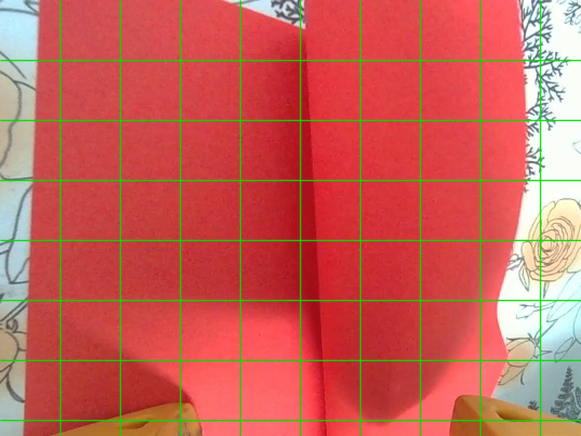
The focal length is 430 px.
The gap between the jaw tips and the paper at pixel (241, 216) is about 47mm.
